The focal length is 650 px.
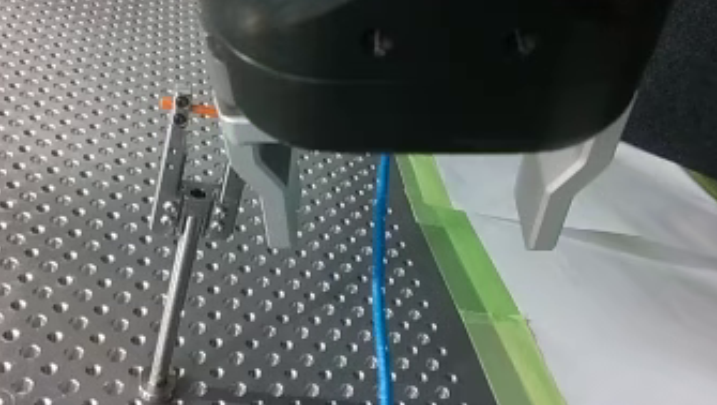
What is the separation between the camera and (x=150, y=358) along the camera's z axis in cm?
33.8

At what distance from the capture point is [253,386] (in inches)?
13.46

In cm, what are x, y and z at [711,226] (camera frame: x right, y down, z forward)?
(37.5, 2.5, 69.2)

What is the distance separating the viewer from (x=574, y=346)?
1.479 feet

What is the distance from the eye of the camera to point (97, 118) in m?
0.49

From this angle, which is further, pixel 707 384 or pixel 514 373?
pixel 707 384

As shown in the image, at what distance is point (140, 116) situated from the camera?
513 mm

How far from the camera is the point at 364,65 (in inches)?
3.25

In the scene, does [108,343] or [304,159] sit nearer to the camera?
[108,343]

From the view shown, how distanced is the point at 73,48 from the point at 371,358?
385 millimetres

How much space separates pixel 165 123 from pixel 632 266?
416 mm

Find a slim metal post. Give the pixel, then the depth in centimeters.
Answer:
[174, 301], 28.7 centimeters

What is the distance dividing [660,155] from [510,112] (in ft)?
2.69

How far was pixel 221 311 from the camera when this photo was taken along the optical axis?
1.236 ft

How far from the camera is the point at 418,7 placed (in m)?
0.08

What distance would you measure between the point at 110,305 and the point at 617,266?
41.6 centimetres

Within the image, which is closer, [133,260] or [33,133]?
[133,260]

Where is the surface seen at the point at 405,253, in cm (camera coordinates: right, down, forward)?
(3.4, 3.8, 47.4)

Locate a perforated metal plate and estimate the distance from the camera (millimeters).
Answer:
(31, 140), 448 millimeters
